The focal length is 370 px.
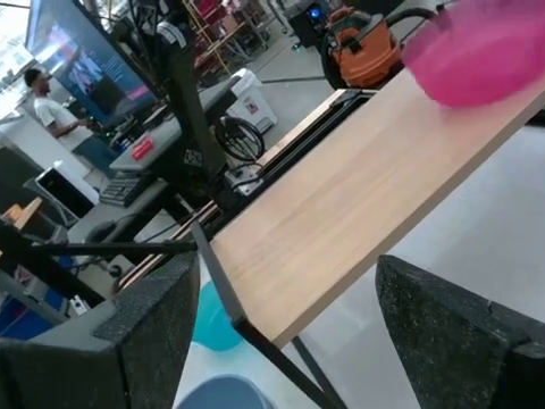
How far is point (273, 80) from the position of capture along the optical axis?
16.552ft

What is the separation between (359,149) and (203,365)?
376mm

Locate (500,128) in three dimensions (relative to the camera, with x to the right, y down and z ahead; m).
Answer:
(0.177, -0.059, 0.290)

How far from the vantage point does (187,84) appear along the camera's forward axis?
619mm

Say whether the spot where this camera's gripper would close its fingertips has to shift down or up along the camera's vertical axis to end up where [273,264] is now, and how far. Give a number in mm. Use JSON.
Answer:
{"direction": "down", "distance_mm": 35}

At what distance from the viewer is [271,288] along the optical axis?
1.034 ft

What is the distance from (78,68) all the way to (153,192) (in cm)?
59.1

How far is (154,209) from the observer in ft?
3.928

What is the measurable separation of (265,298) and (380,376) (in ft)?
0.510

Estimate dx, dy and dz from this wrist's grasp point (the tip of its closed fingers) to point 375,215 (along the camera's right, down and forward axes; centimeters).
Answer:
(7.8, -1.1, 19.6)

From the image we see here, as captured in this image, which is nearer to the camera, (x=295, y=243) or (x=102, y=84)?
(x=295, y=243)

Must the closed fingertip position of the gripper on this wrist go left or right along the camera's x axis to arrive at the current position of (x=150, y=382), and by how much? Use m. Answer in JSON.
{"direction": "left", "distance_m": 0.030}

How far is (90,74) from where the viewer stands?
1.321 metres

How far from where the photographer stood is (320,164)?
1.378 ft

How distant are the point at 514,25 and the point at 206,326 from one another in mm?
505

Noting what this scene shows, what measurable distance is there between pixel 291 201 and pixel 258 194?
1.406ft

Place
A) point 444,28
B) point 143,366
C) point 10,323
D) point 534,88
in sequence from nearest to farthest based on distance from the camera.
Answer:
1. point 143,366
2. point 534,88
3. point 444,28
4. point 10,323

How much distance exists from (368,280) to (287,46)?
5.461 meters

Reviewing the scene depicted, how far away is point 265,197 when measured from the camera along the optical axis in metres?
0.441

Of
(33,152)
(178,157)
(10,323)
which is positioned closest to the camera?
(178,157)

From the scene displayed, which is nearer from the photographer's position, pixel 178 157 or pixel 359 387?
pixel 359 387

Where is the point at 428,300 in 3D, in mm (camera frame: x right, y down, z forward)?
(34, 21, 80)

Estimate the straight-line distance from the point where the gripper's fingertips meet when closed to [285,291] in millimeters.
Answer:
199

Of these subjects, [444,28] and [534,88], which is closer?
[534,88]

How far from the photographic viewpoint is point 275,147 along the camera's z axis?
3.207ft

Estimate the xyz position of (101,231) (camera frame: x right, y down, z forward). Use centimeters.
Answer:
(-55.4, 8.7, 116.3)

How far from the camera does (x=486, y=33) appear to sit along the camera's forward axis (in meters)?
0.310
